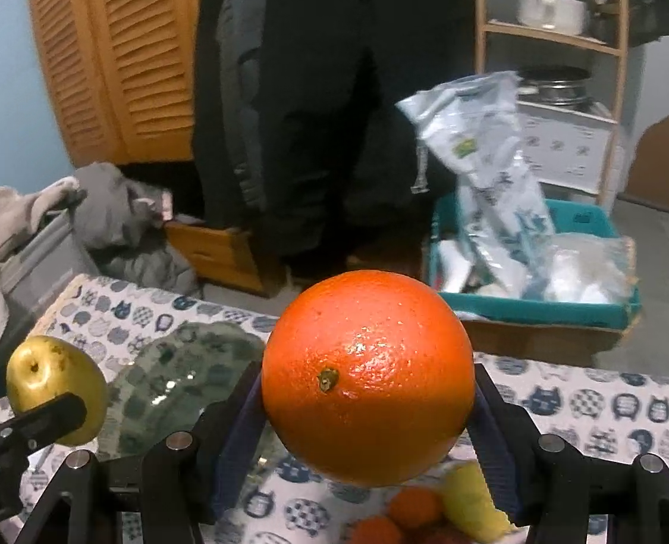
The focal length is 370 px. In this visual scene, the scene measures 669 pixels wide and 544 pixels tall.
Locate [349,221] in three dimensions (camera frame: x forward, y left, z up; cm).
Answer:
(71.4, -3.0, 9.8)

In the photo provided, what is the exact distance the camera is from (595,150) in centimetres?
55.3

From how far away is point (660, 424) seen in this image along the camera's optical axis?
0.263 m

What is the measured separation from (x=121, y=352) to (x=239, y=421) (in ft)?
1.645

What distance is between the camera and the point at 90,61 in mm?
698

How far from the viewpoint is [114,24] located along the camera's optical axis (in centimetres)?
61.4

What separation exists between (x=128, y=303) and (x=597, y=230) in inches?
34.00

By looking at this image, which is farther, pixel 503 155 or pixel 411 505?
pixel 503 155

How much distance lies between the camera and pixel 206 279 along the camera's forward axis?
1088mm

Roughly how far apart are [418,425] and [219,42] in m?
0.657

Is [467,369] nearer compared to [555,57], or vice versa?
[467,369]

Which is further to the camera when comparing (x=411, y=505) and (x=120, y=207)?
(x=120, y=207)

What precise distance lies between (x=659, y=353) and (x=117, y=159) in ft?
5.410

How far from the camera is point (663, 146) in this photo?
3.333 feet

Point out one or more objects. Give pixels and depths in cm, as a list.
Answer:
- cat-print tablecloth (647, 417): 27.3 cm
- orange (367, 377): 8.5 cm

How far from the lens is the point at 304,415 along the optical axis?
88mm

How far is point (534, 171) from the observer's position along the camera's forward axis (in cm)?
64.1

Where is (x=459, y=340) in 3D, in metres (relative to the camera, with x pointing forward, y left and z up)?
(0.095, -0.034, -0.019)
